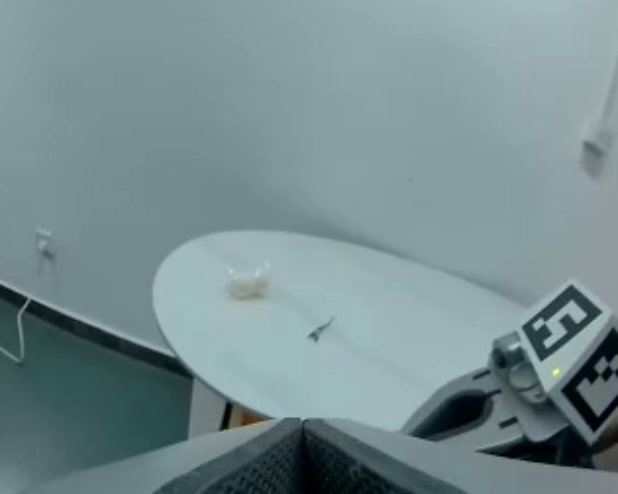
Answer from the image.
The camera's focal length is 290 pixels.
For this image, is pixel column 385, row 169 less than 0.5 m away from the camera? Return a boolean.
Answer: false
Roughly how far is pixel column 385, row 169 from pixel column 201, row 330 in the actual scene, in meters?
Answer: ~0.673 m
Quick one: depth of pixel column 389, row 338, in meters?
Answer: ~0.460 m
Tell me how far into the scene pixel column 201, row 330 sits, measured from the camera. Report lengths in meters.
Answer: ~0.342 m
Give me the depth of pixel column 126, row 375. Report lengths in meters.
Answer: ~1.032 m
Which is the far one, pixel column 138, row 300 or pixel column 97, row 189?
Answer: pixel column 138, row 300
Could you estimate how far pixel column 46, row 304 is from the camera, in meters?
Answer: ~1.050 m
